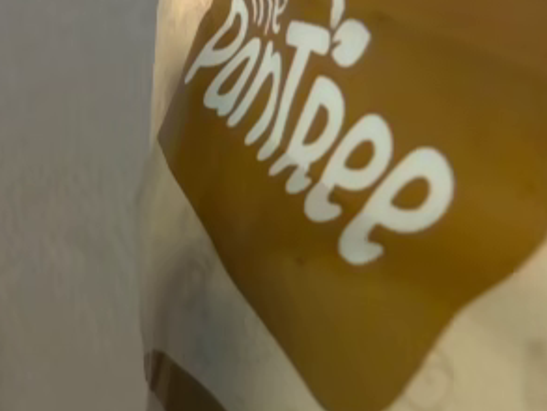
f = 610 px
- Camera-to-point at 30,404 range, in cm?
= 28
- What depth would a depth sensor at the camera report for the point at 105,372, in cm?
= 29
- camera to the point at 42,152 distance pls
(Unit: cm)
= 32
- Determine the distance from the point at 116,320 to the point at 99,391. (Unit: cm)
= 3
